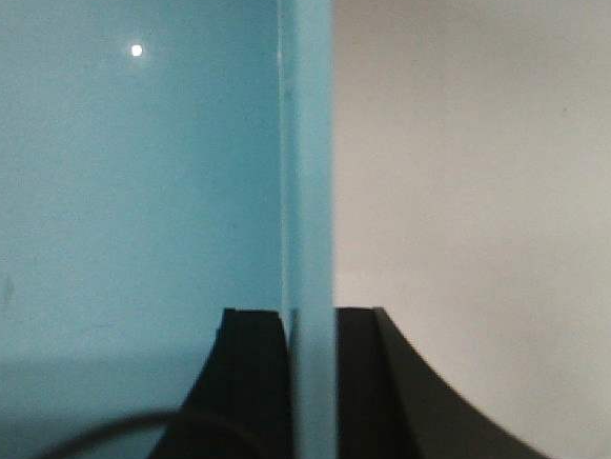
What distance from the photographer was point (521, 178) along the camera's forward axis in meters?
0.27

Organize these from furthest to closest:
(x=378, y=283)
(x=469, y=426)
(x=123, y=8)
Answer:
(x=378, y=283) > (x=123, y=8) > (x=469, y=426)

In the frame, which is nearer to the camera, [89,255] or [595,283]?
[89,255]

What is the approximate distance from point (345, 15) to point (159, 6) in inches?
4.47

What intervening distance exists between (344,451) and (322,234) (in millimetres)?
47

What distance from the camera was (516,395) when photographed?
0.28 metres

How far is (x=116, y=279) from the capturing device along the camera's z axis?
0.19 meters

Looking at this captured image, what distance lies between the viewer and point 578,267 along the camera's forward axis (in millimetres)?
272

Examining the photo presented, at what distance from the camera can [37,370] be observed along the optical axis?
0.19 meters

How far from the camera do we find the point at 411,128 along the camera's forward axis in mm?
273

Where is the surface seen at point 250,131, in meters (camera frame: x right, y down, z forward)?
(-0.020, -0.036, 0.191)

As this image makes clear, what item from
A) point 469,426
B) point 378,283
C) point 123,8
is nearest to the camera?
point 469,426

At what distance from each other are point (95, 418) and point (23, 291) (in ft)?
0.17

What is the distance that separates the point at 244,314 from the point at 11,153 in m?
0.12

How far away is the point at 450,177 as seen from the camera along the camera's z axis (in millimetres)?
273

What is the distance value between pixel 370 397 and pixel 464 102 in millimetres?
222

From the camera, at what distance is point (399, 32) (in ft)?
0.86

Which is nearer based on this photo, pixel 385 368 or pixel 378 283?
pixel 385 368

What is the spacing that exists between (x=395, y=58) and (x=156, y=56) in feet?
0.44

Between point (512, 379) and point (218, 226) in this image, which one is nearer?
point (218, 226)

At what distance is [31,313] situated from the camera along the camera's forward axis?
192 mm

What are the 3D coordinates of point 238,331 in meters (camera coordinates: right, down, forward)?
(-0.013, 0.020, 0.103)

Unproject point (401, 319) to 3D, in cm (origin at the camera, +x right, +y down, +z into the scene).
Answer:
(5.0, 4.7, 27.4)
